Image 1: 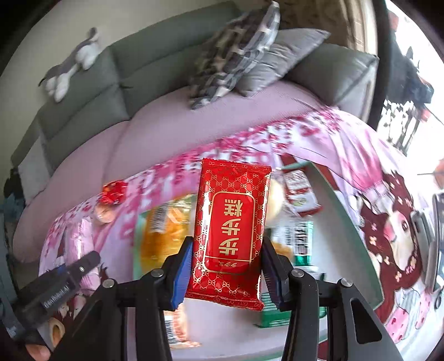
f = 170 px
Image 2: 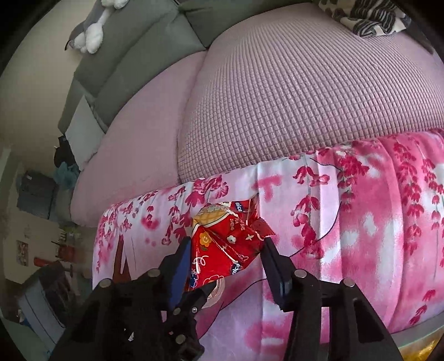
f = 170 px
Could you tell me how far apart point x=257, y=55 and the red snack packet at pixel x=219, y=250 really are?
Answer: 0.280 meters
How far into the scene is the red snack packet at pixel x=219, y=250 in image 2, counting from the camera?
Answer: 0.112 meters
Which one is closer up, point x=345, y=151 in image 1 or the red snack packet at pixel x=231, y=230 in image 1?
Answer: the red snack packet at pixel x=231, y=230 in image 1
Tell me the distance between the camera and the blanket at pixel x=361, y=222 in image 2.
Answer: 0.095 meters
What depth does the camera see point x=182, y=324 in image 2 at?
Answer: 0.086 meters
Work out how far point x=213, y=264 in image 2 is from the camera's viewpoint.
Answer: 0.109 meters
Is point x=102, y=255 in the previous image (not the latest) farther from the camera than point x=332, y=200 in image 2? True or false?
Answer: true
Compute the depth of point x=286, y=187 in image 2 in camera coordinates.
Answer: 0.139 meters
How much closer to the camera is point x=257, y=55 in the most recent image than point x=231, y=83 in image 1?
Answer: 0.223 meters
